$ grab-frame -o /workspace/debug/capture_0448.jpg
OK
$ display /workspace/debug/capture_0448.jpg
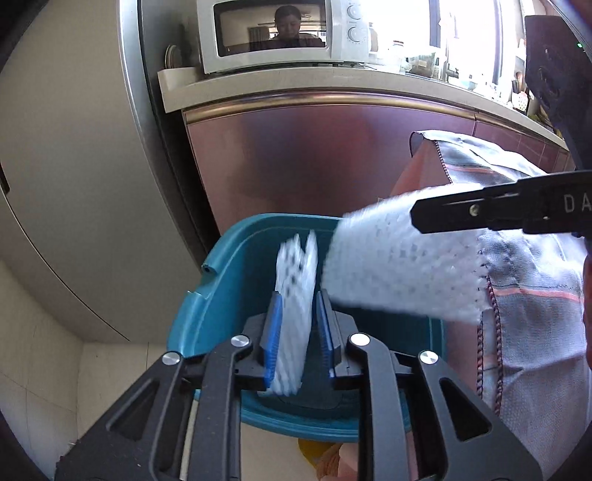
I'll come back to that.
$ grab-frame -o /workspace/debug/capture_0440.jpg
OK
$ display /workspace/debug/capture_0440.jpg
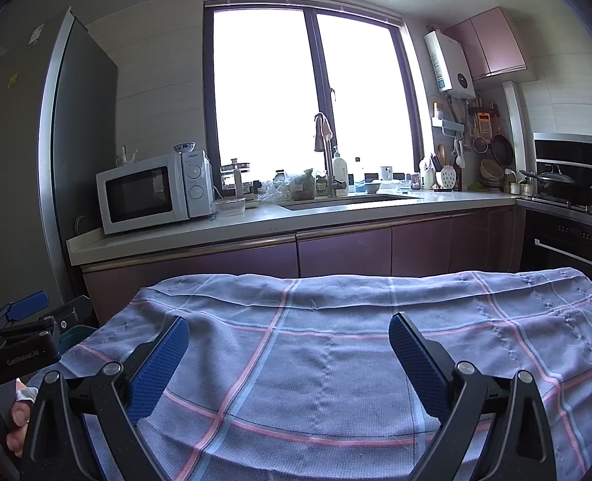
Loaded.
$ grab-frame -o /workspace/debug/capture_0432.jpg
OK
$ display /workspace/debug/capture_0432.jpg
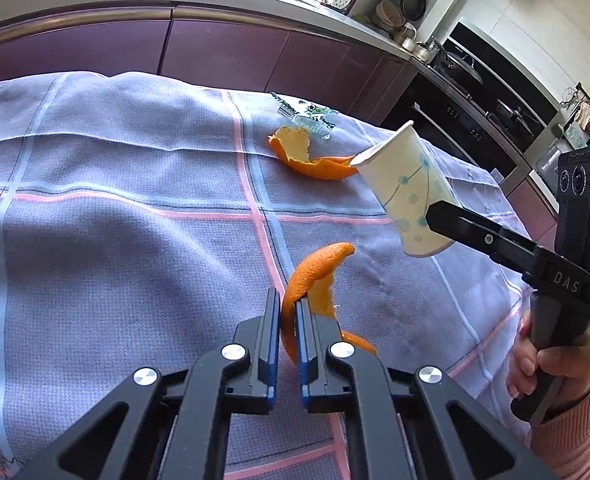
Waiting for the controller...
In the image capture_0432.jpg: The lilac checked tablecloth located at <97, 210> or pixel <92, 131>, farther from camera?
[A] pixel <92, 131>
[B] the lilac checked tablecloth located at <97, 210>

[A] pixel <92, 131>

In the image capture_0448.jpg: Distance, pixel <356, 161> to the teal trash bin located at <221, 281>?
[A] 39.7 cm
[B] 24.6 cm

[A] 39.7 cm

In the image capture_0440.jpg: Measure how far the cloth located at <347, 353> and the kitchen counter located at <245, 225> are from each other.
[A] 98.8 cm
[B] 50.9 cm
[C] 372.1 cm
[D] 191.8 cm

[B] 50.9 cm

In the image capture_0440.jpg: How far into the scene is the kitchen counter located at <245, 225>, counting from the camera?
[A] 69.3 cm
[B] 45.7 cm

[A] 69.3 cm

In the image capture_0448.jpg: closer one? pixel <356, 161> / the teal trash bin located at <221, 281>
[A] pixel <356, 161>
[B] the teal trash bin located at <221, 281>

[B] the teal trash bin located at <221, 281>

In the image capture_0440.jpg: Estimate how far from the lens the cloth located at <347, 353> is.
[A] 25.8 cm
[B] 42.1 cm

[A] 25.8 cm

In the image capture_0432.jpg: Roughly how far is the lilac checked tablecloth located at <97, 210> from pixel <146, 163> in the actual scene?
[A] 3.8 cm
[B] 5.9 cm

[B] 5.9 cm

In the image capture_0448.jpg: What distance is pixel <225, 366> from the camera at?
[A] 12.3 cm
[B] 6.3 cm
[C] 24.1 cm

[B] 6.3 cm

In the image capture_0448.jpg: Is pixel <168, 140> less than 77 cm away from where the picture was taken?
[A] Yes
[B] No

[A] Yes

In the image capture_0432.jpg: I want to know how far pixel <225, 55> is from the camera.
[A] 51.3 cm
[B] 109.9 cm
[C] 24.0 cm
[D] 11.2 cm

[A] 51.3 cm

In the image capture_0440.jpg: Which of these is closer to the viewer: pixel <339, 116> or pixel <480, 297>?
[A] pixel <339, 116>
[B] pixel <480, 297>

[B] pixel <480, 297>

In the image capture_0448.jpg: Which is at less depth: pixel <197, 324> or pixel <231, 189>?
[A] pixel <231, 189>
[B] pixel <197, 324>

[B] pixel <197, 324>

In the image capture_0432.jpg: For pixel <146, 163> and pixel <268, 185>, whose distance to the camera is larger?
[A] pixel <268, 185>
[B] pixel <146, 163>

[A] pixel <268, 185>

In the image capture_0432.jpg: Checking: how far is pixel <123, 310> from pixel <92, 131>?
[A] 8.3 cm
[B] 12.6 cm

[B] 12.6 cm

